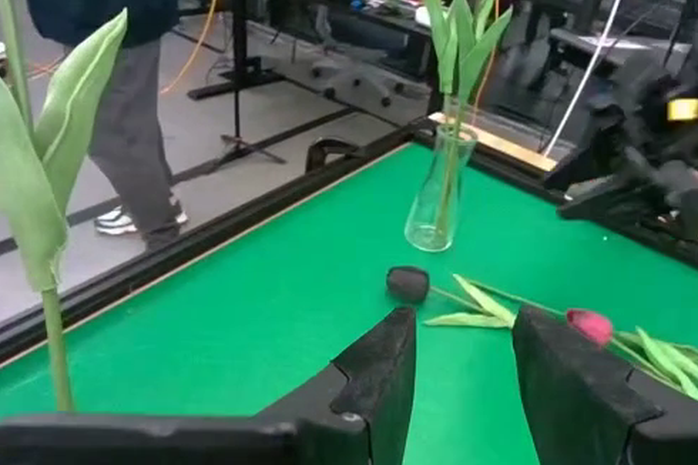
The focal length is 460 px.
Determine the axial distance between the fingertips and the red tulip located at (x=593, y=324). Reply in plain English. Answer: 32.0 centimetres ahead.
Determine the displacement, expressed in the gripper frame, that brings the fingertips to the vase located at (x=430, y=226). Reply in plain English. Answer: Using the gripper's own axes, the move from the fingertips to the vase located at (x=430, y=226) is 1.1 centimetres to the right, 10.4 centimetres down and 42.6 centimetres forward.
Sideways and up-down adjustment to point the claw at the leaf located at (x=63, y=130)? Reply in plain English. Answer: 14.0 centimetres to the left and 3.9 centimetres up, roughly.
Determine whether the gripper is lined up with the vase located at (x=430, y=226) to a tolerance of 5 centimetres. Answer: no
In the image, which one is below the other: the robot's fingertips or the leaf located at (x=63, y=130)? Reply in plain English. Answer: The robot's fingertips appear below the leaf located at (x=63, y=130) in the image.
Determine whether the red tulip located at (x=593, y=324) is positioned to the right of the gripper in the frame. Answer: yes
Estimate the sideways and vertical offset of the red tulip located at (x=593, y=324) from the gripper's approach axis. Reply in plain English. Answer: Aligning the claw with the red tulip located at (x=593, y=324) in the gripper's frame takes 17.4 centimetres to the right and 17.7 centimetres down.
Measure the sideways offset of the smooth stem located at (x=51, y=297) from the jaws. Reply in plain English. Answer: 14.4 centimetres to the left or so.
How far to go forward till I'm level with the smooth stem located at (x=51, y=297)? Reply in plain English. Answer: 5.7 centimetres ahead.
